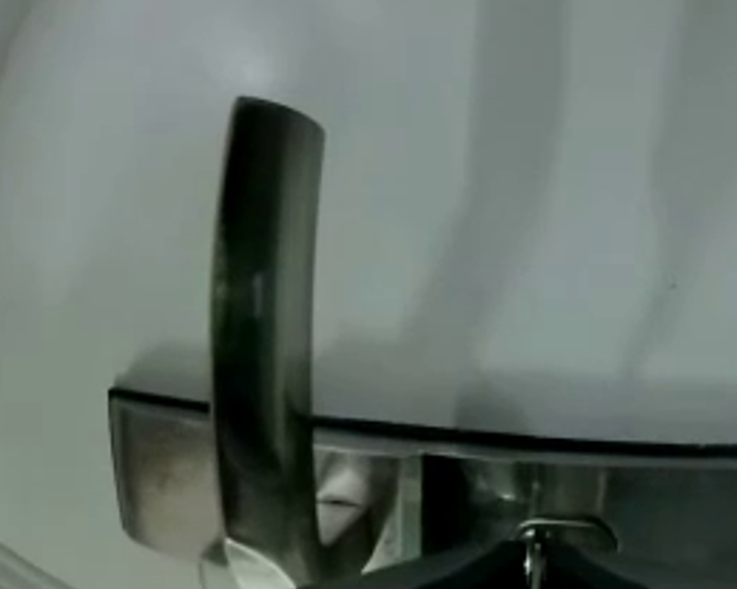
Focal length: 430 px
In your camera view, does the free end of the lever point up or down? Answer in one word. Up
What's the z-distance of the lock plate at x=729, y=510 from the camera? 9.7 centimeters
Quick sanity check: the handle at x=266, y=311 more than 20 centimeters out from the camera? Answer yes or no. no
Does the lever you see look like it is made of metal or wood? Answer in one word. Metal
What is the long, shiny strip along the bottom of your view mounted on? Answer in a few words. A pale, smooth surface
